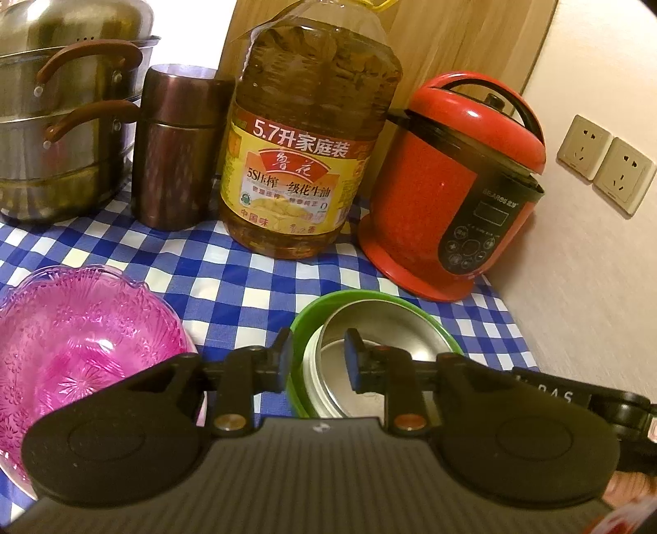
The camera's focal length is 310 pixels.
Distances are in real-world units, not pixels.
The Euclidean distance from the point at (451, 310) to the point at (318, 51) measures 35 cm.
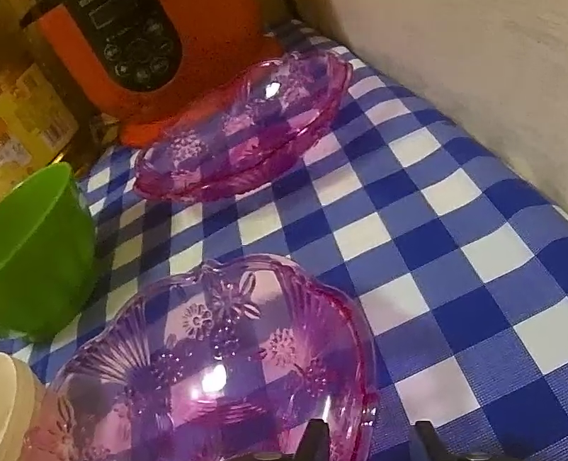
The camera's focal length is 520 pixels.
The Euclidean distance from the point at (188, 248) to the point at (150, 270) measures 3 cm.
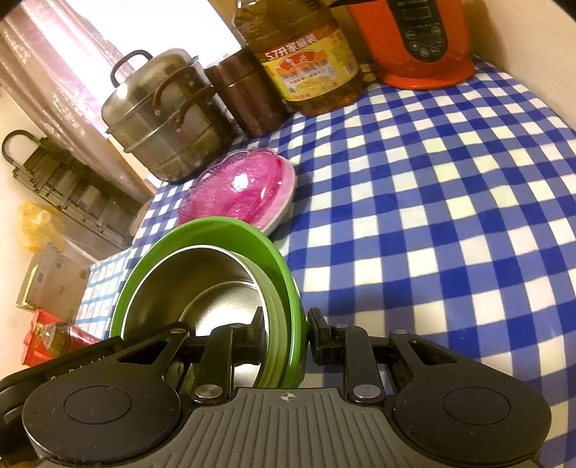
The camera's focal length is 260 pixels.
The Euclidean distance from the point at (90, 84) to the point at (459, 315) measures 206 cm.
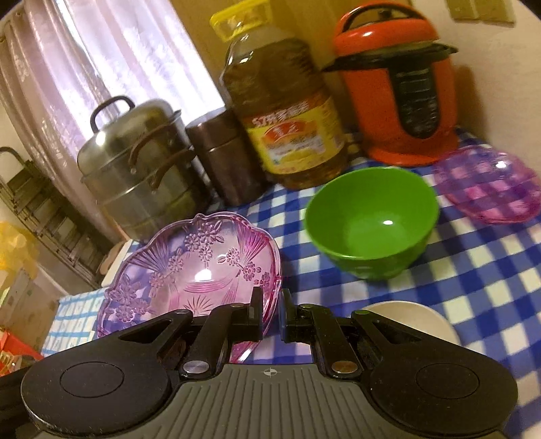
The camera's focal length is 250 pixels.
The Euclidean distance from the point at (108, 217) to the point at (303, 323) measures 223 cm.
